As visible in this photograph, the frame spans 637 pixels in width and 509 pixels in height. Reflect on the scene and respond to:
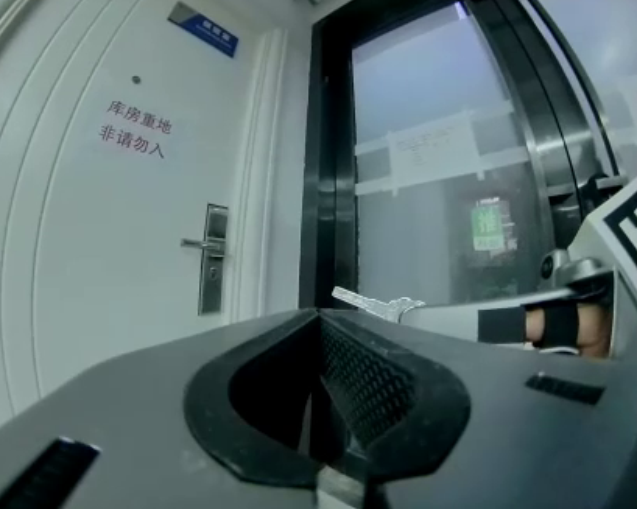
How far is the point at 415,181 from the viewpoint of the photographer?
28.30 inches

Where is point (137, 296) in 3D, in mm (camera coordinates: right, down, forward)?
(-426, 120, 488)

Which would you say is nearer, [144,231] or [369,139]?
[144,231]

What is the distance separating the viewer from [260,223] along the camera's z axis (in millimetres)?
715

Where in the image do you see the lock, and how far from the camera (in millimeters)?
(214,259), 644 millimeters

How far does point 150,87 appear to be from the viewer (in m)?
0.43

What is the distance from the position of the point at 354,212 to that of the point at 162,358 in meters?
0.82

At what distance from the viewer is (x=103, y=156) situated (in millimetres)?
383

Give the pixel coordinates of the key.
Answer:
[374,304]

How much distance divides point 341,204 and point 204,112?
0.58m

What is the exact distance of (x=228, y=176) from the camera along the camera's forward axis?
2.138 ft

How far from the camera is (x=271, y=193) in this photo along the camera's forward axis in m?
0.74

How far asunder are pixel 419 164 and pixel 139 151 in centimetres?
82.7

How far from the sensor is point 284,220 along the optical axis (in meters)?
0.81

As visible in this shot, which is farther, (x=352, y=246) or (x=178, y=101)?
(x=352, y=246)

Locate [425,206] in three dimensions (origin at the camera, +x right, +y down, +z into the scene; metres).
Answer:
(0.344, -0.143, 0.702)

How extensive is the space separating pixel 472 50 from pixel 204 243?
1.11m

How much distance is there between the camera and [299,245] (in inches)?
34.10
